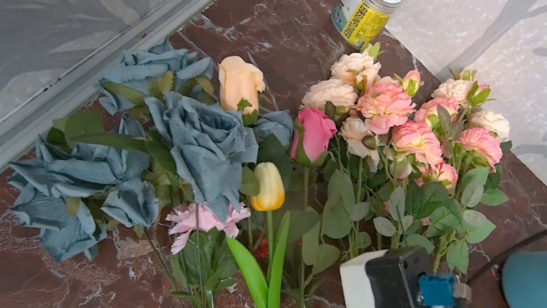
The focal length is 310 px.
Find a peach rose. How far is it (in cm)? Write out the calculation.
Pixel: (384, 105)
Edges: (364, 117), (407, 94)
Span in the image = sqrt((407 - 364)**2 + (117 - 94)**2) = 49 px
Physical span ~ 5.6 cm
Depth = focal length * physical span / span in the image = 310 * 5.6 / 49 = 35.4 cm
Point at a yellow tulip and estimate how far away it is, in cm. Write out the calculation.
Pixel: (268, 200)
Edges: (267, 162), (267, 211)
Span in the image = 211 - 162 = 49 px
Physical span ~ 4.5 cm
Depth = focal length * physical span / span in the image = 310 * 4.5 / 49 = 28.5 cm
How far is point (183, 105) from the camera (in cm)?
21.8
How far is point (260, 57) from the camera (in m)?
0.43
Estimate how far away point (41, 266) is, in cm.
27.7
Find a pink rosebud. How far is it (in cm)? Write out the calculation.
Pixel: (476, 140)
Edges: (463, 131), (501, 155)
Span in the image = sqrt((501 - 463)**2 + (155 - 131)**2) = 45 px
Physical span ~ 6.2 cm
Depth = focal length * physical span / span in the image = 310 * 6.2 / 45 = 42.7 cm
